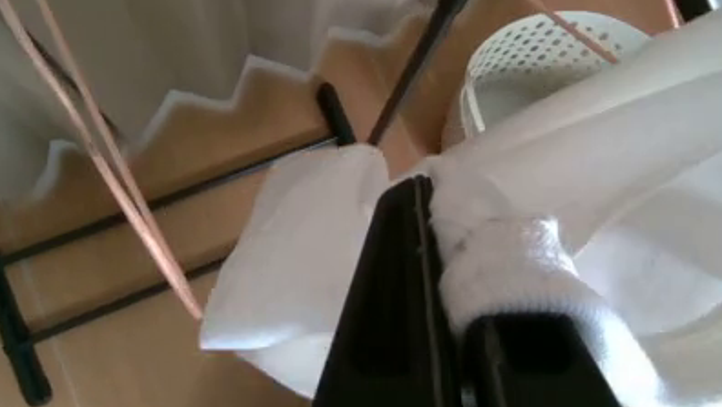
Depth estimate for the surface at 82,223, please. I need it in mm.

Around 1252 millimeters.

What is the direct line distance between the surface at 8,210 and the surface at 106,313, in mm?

Around 290 millimeters.

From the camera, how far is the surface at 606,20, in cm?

Around 115.9 centimeters.

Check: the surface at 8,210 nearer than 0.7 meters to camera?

No.

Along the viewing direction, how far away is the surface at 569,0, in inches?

Around 59.8 inches.

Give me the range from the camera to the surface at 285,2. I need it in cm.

Around 105.6 centimeters.

